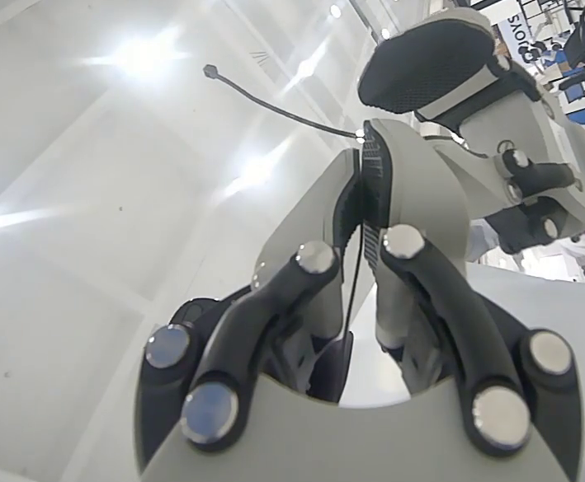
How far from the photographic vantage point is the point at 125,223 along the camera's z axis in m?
2.779

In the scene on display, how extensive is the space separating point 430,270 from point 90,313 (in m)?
2.824

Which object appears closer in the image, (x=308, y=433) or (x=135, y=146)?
(x=308, y=433)

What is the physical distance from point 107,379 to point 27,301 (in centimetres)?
66.5

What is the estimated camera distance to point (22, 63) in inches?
93.37

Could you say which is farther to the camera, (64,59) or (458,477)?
(64,59)

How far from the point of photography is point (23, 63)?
237.1 cm

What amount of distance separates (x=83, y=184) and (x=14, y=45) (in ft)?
3.177

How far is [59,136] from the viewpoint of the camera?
2.514 m

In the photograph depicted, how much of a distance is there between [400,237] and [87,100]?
3053mm

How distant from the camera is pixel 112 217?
272.1cm

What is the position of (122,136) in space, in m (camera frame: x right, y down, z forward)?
(-1.187, -0.723, 2.787)

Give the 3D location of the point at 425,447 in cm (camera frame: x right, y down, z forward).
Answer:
(2.0, 3.1, 6.3)

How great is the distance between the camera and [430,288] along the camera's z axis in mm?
82

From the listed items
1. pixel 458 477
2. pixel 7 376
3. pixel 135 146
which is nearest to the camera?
pixel 458 477

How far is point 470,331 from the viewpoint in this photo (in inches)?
2.91

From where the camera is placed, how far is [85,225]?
2.601m

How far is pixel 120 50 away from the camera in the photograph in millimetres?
2803

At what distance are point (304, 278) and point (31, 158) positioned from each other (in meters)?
2.824

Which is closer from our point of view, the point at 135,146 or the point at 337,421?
the point at 337,421

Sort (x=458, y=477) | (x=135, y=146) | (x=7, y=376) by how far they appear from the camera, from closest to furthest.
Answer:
(x=458, y=477), (x=7, y=376), (x=135, y=146)

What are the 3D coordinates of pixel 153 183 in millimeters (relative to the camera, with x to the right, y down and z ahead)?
(-994, -412, 2933)

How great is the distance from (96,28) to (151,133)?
85.6 cm
